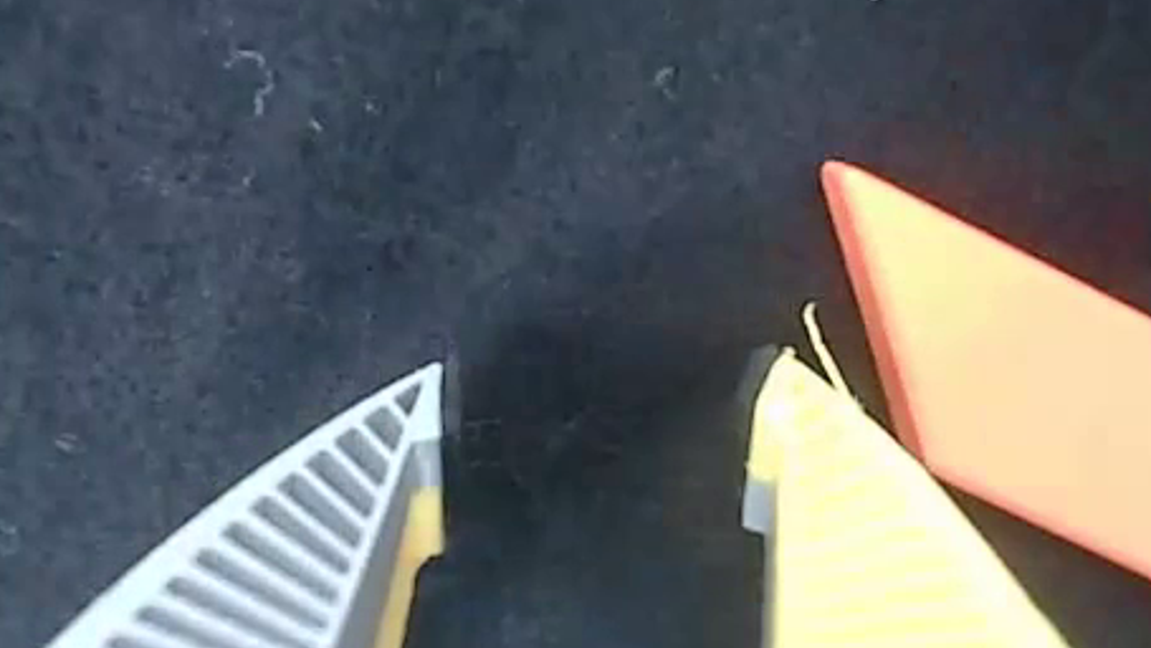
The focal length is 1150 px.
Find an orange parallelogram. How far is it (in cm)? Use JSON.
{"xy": [1061, 398], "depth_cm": 12.3}
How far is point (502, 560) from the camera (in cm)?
13.2
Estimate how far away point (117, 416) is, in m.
0.127
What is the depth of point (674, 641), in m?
0.134
